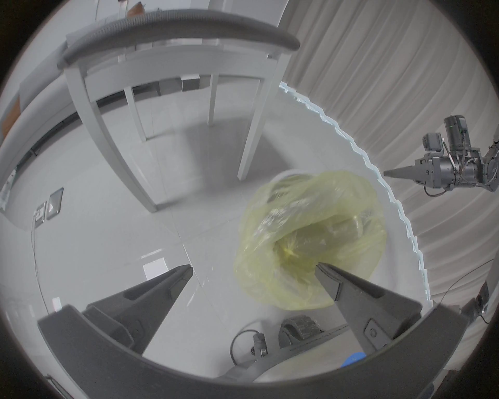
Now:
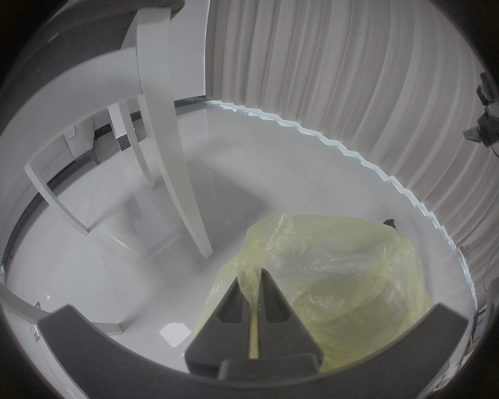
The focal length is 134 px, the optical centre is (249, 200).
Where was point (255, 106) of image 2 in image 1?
[305, 94]
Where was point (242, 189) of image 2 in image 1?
[275, 151]
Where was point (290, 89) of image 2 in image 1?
[341, 91]
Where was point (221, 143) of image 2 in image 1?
[268, 115]
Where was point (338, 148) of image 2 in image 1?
[363, 158]
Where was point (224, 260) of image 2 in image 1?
[250, 187]
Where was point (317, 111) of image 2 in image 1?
[357, 119]
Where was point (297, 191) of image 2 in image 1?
[314, 170]
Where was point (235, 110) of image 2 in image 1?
[286, 90]
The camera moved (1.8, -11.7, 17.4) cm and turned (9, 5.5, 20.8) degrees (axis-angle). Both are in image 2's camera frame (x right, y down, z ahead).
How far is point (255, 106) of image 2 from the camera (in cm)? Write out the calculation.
Same point in image 1: (305, 94)
Lens distortion: too large to triangulate
Estimated depth: about 124.3 cm
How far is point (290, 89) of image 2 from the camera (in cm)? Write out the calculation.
Same point in image 1: (341, 91)
Lens distortion: too large to triangulate
Estimated depth: about 91.4 cm
